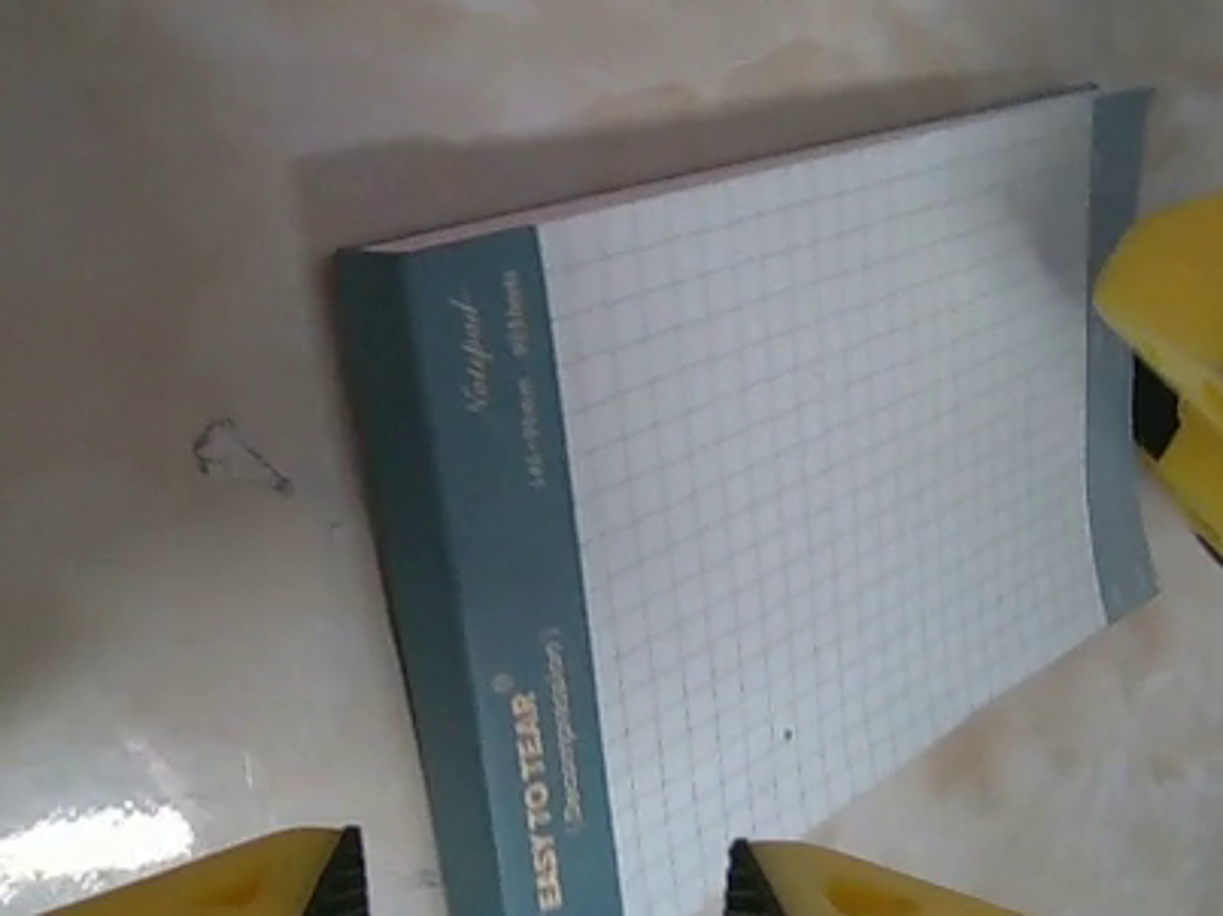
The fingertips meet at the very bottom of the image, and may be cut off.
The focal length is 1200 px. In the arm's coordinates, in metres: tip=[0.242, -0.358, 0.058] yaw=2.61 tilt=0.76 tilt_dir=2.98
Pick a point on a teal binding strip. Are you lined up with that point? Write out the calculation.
Teal binding strip: at (487, 602)
Where the gripper would land if lowered vertically: (272, 718)
Offset right in the image ≈ 0.017 m
Offset up in the image ≈ 0.012 m
Image right, in the arm's axes = (cos(yaw), sin(yaw)) = (cos(2.61), sin(2.61)) = (-0.862, 0.507)
Image up, in the arm's axes = (-sin(yaw), cos(yaw)) = (-0.507, -0.862)
Move = offset right × image right + offset up × image up = 0.017 × (-0.862, 0.507) + 0.012 × (-0.507, -0.862) = (-0.021, -0.002) m
Target = tip + move = (0.242, -0.358) + (-0.021, -0.002) = (0.221, -0.360) m
Length of the move = √((-0.021)² + (-0.002)²) = 0.021 m
Lined up (within 0.02 m)? 0.021 ≥ 0.02, so no
